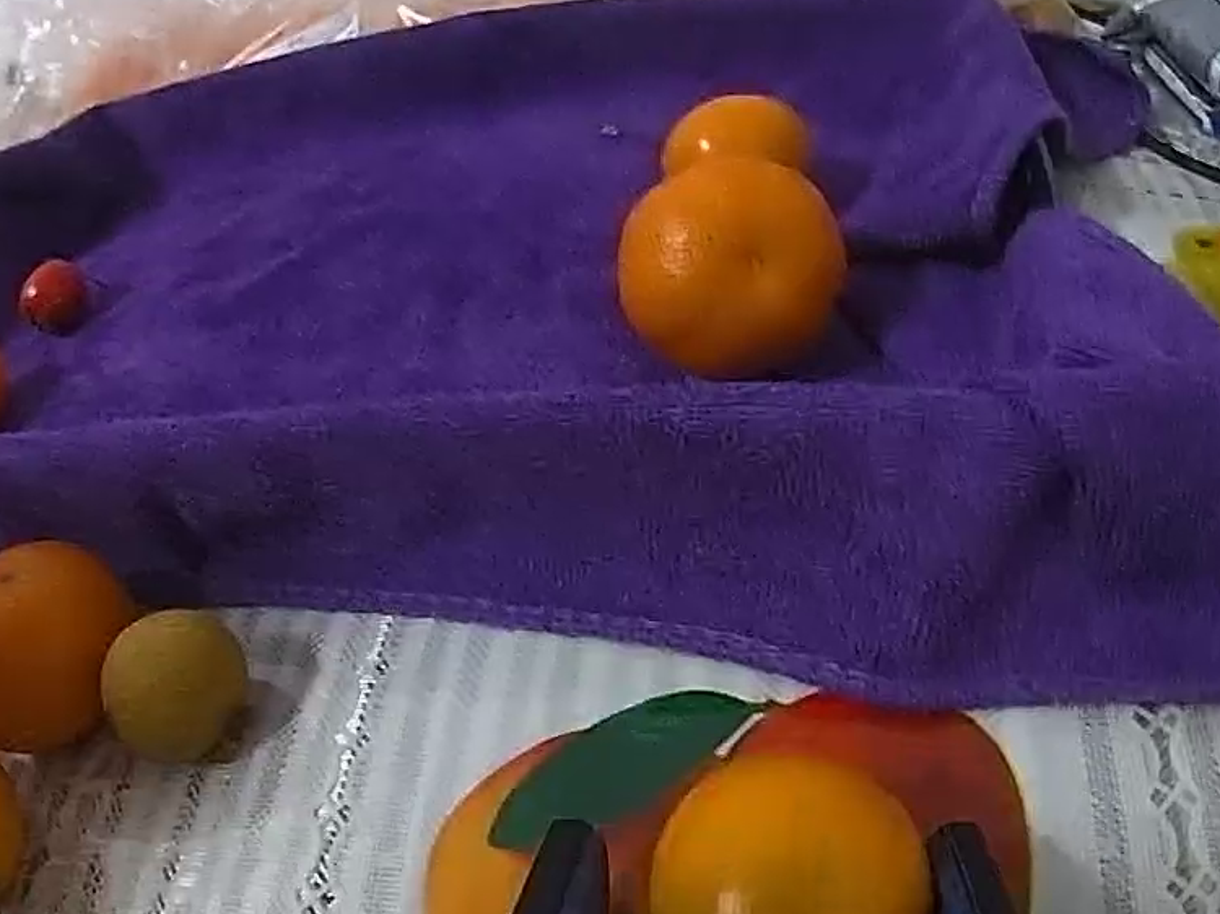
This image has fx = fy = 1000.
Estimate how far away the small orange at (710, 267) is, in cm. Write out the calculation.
Actual span ≈ 4.1 cm
Edge pixels: (618, 267), (846, 267)
Span in pixels = 846 - 618 = 228 px
Depth = focal length · actual span / span in pixels = 1000 · 4.1 / 228 = 18.0 cm
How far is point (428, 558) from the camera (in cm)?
15.5
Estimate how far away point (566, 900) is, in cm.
9.9
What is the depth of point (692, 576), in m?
0.146
